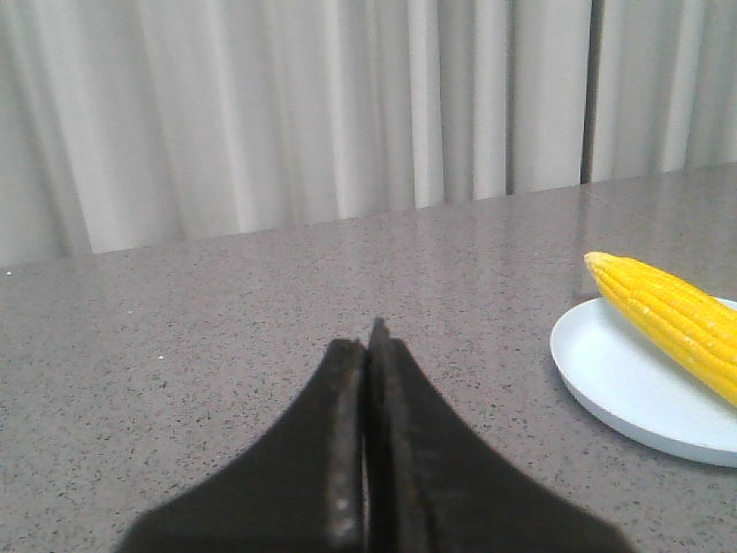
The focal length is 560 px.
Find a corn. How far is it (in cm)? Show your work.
Position in the image: (674, 322)
Endpoints: (653, 340), (694, 287)
Span in the image = √((694 - 653)² + (340 - 287)²) = 67 px
Real span ≈ 4.8 cm
Distance from the camera = focal length · real span / span in the image = 560 · 4.8 / 67 = 40.1 cm
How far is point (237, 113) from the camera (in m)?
0.68
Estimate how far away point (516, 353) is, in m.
0.43
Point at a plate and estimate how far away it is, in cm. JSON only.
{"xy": [622, 381], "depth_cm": 38.8}
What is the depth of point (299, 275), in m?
0.60
